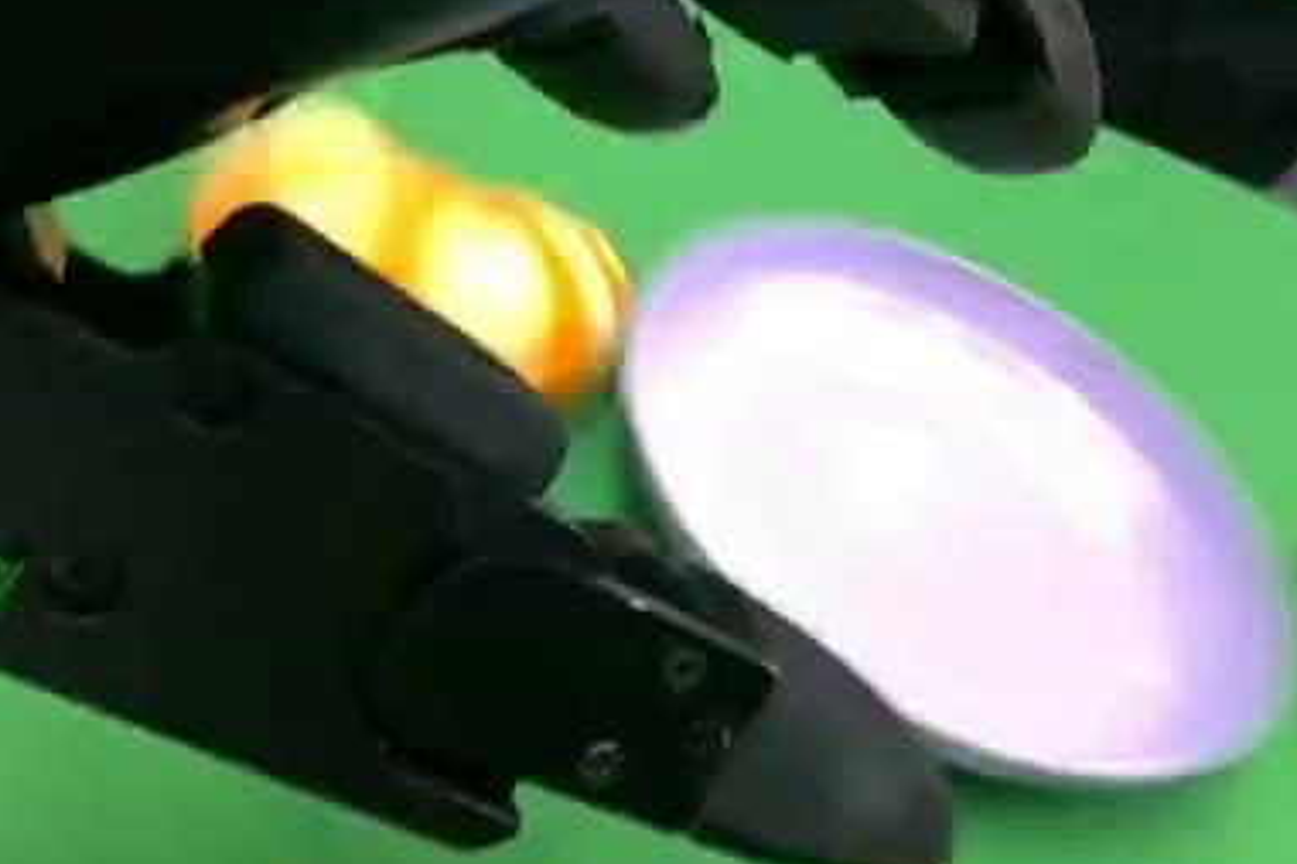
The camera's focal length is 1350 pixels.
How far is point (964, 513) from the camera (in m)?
0.375
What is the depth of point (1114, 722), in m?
0.330
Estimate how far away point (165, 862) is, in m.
0.215
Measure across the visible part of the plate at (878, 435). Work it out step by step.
Physical span ≈ 19.3 cm
Opposite edges: (673, 266), (1260, 739)
Apparent span = √((1260 - 673)² + (739 - 266)²) = 754 px
